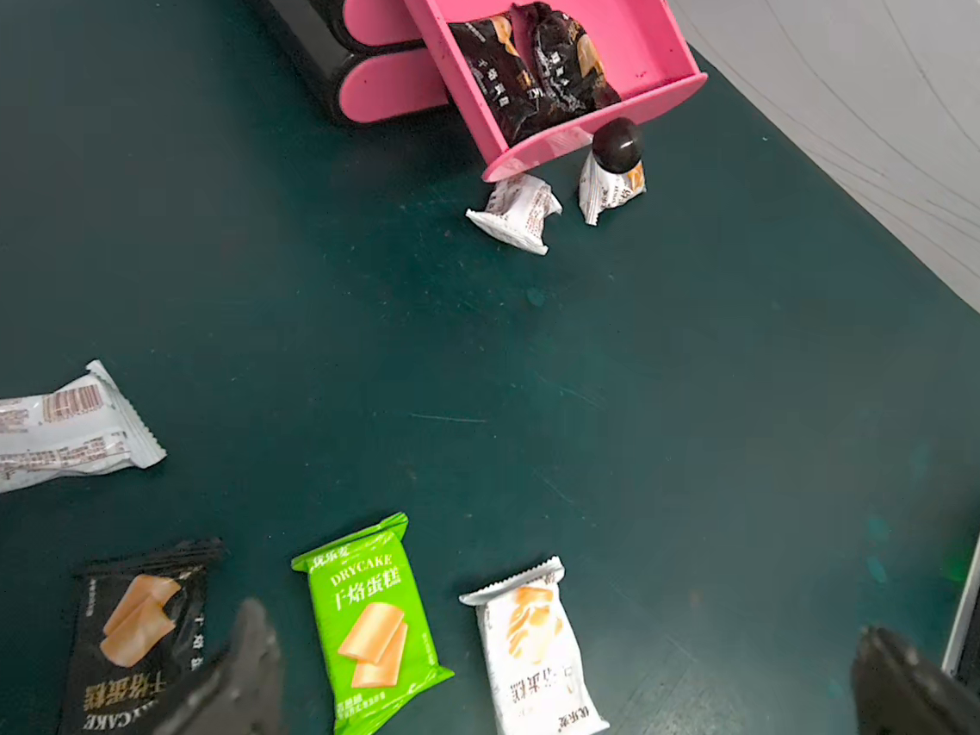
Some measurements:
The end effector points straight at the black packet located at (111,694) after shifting 17.3 cm to the left and 12.5 cm down.
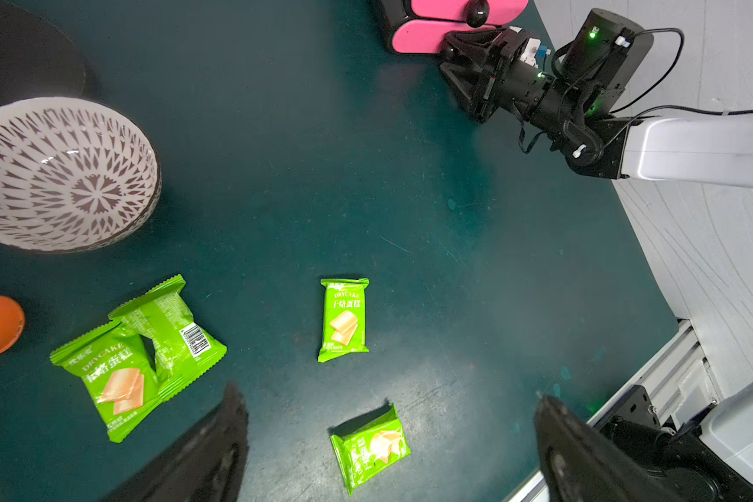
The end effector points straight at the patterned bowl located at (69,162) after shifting 27.2 cm to the left and 3.7 cm up.
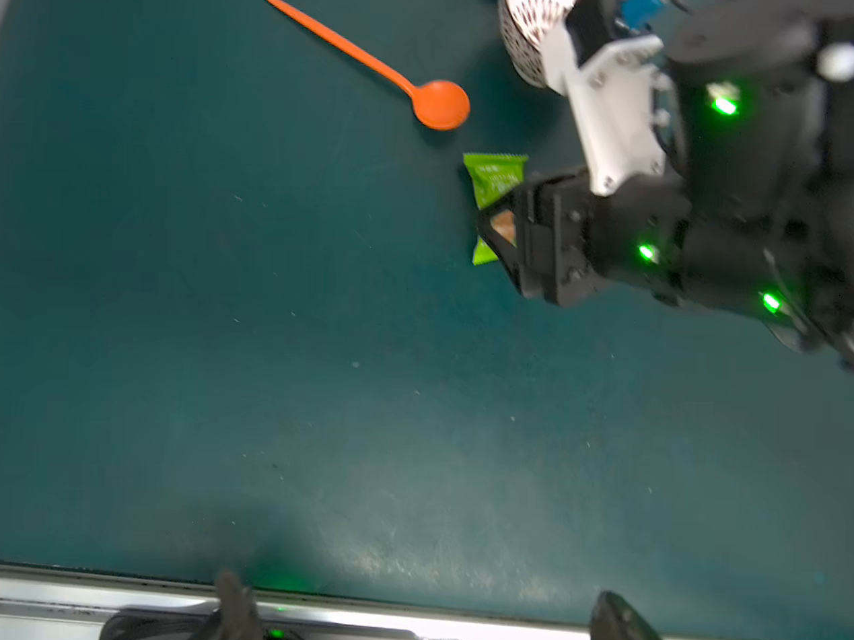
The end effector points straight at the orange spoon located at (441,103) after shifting 1.1 cm to the right and 9.7 cm up.
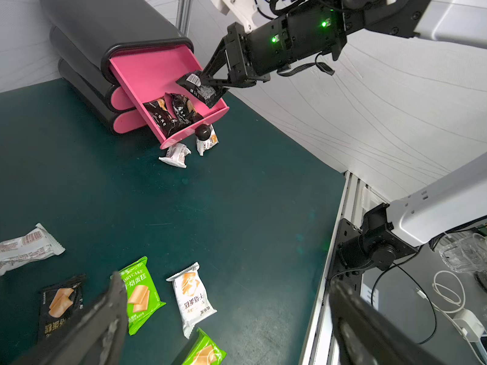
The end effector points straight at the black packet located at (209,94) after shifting 3.4 cm to the left and 4.8 cm up.
